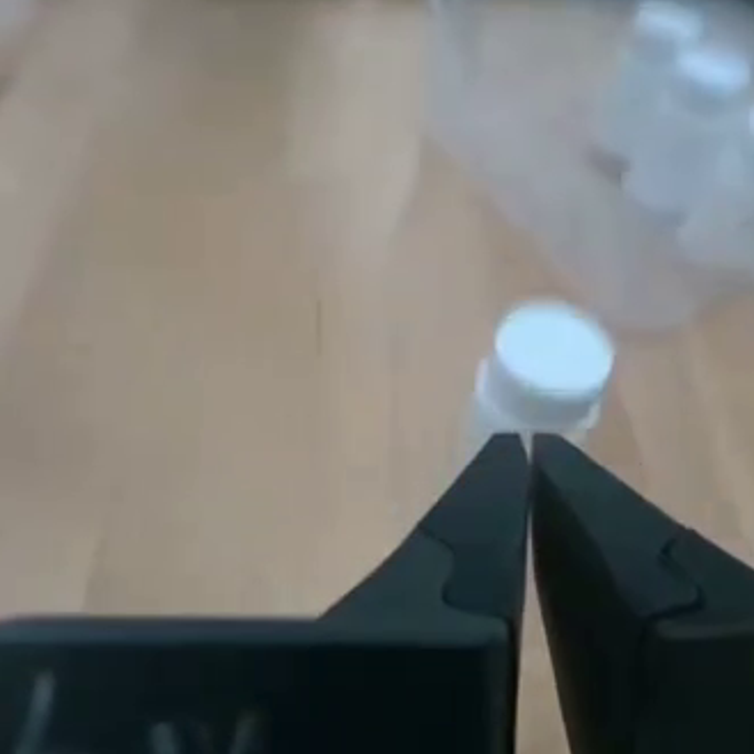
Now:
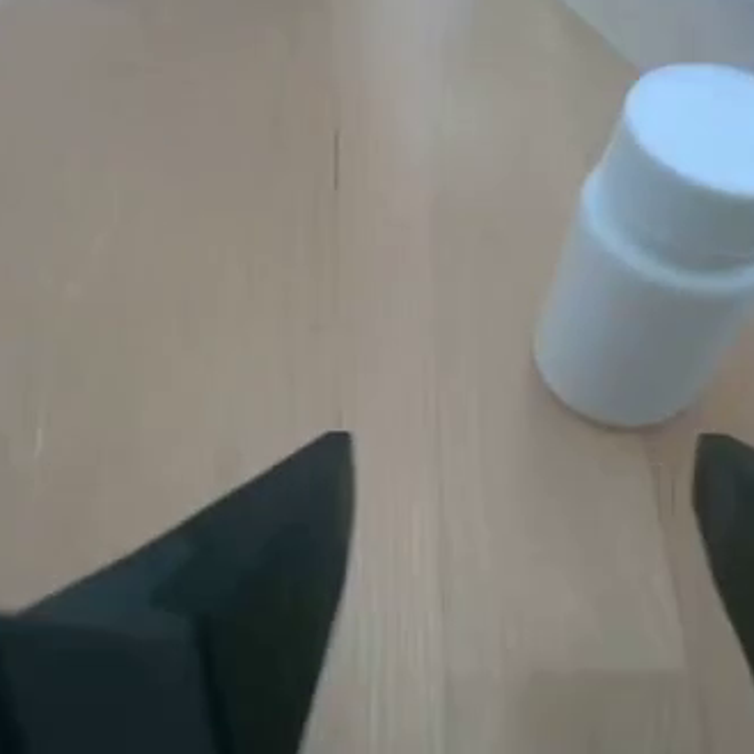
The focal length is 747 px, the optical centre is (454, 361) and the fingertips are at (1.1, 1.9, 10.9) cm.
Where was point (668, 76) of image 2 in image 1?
[524, 320]
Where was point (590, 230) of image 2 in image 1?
[480, 401]
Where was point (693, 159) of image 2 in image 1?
[534, 371]
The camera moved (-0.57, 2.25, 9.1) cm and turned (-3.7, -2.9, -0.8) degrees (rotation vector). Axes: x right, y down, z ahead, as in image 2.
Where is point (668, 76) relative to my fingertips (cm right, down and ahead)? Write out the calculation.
In image 1: (524, 320)
Lens distortion: small
Without the rotation = (524, 320) rotated by (3.7, 2.9, 0.8) degrees = (564, 272)
Disparity in y = 272 - 76 = 196 px
Pixels from centre = 272 - 361 = -89 px
Depth = (focal length * move down - pixels from centre * move ahead) / disparity = (747 * 2.25 - (-89) * 9.1) / 196 = (1680.75 - (-809.9)) / 196 = 2490.65 / 196 = 12.7 cm
Right of the camera = (x - centre x) * depth / focal length = (668 - 454) * 12.7 / 747 = 3.6 cm
Down from the camera = (y - centre y) * depth / focal length = (76 - 361) * 12.7 / 747 = -4.8 cm
From the fingertips = (right, down, depth) - fingertips = (3.6, -4.8, 12.7) - (1.1, 1.9, 10.9) = (2.5, -6.7, 1.8) cm
Between the fingers? no
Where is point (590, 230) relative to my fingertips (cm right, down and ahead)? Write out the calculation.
In image 1: (480, 401)
Lens distortion: small
Without the rotation = (480, 401) rotated by (3.7, 2.9, 0.8) degrees = (518, 353)
Disparity in y = 353 - 230 = 123 px
Pixels from centre = 353 - 361 = -8 px
Depth = (focal length * move down - pixels from centre * move ahead) / disparity = (747 * 2.25 - (-8) * 9.1) / 123 = (1680.75 - (-72.8)) / 123 = 1753.55 / 123 = 14.3 cm
Right of the camera = (x - centre x) * depth / focal length = (590 - 454) * 14.3 / 747 = 2.6 cm
Down from the camera = (y - centre y) * depth / focal length = (230 - 361) * 14.3 / 747 = -2.5 cm
From the fingertips = (right, down, depth) - fingertips = (2.6, -2.5, 14.3) - (1.1, 1.9, 10.9) = (1.5, -4.4, 3.4) cm
Between the fingers? no
